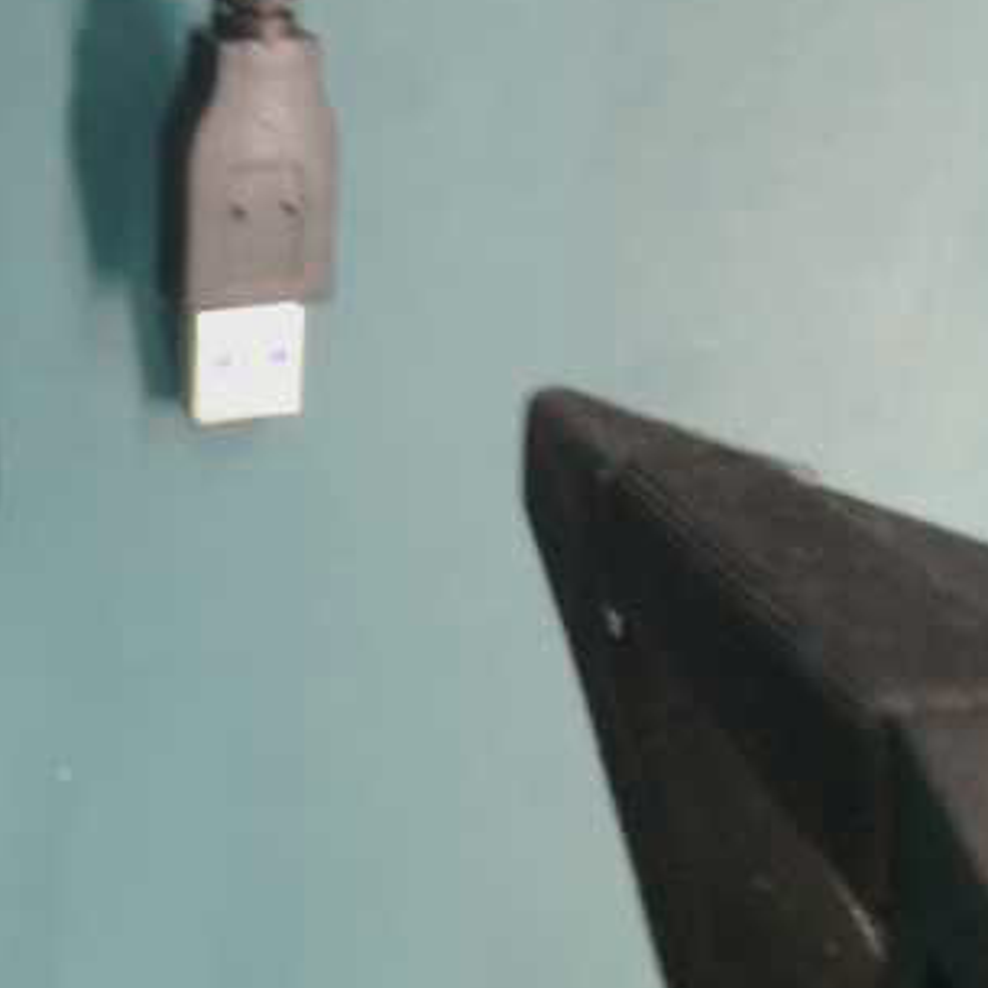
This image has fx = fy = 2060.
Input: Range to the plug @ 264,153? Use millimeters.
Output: Around 198 mm.
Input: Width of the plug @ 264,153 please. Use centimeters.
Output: It measures about 1.4 cm.
